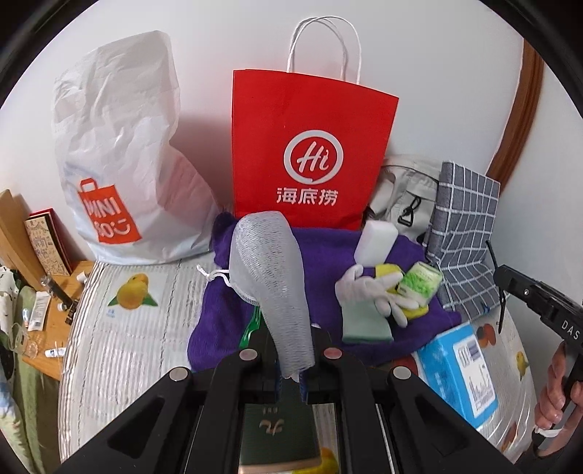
> From this vantage point, how far off is the fruit-print bed cover at (127, 327)? (Unit: millimetres)
~241mm
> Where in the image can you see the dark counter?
not visible
> Tell me the distance from the viewpoint to the blue packet. (Unit: millimetres)
~194mm
> Check whether the camera can see a yellow sponge.
yes
> Does pixel (121, 235) lie farther from the camera than pixel (286, 282)?
yes
> What distance separates pixel (410, 314) from pixel (398, 158)? (Unit: millimetres)
~263mm
> Point to a purple towel, then give the depth in millimetres.
(321, 252), 377mm
